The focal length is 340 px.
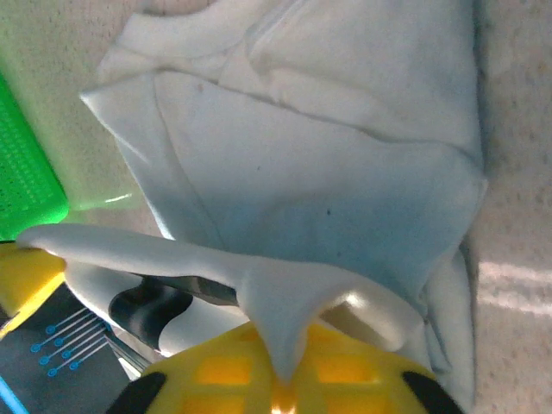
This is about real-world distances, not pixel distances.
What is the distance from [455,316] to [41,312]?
84.7 centimetres

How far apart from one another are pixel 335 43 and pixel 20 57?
1.317 feet

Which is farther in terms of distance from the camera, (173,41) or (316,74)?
(173,41)

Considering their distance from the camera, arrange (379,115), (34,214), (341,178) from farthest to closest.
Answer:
(34,214) → (341,178) → (379,115)

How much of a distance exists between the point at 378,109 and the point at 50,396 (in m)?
0.94

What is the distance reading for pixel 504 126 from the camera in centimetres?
11.4

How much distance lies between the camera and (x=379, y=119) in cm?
13.7

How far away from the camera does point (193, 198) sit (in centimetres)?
23.9

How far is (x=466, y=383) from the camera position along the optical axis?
168 mm

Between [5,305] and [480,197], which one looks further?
[5,305]

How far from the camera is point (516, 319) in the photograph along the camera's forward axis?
0.14 metres

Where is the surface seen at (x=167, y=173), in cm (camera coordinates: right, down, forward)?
(-8.0, -2.7, 24.5)

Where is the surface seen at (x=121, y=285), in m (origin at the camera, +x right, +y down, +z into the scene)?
(-0.084, 0.040, 0.180)

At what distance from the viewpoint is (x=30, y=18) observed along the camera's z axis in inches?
12.24

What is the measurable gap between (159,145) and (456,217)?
0.643 ft

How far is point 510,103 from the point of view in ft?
0.36

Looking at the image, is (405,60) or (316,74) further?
(316,74)

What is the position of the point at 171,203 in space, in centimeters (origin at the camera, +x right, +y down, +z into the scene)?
(-7.9, -0.5, 25.2)

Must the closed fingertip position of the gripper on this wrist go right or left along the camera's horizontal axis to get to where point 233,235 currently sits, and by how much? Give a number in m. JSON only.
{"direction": "left", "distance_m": 0.031}

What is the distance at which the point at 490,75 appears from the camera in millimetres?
110

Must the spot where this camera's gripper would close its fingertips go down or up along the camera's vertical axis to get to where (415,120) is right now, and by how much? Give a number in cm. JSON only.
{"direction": "up", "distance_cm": 6.9}

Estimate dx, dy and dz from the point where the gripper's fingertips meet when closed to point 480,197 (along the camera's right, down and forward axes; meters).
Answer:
(0.074, -0.040, 0.032)

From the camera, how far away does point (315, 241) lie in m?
0.18

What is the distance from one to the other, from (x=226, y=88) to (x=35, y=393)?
0.86 meters

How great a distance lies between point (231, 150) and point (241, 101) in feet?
0.10

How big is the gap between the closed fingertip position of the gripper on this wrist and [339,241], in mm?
85

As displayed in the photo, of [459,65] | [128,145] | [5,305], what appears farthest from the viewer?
[128,145]
